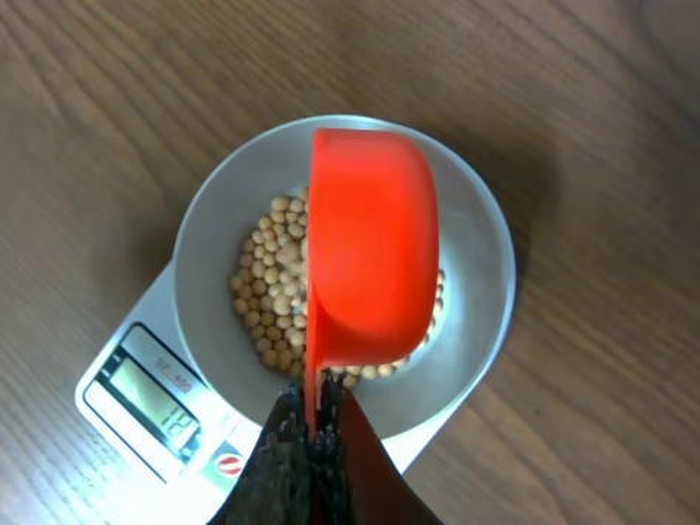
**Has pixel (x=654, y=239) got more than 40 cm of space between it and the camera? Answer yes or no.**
No.

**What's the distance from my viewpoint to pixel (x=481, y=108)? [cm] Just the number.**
26.0

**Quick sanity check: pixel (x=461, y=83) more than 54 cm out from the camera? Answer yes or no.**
No.

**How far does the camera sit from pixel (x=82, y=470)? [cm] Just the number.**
24.8

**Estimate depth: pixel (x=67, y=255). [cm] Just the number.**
26.0

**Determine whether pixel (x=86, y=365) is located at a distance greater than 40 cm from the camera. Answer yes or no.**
No.

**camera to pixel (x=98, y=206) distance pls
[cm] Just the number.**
26.3

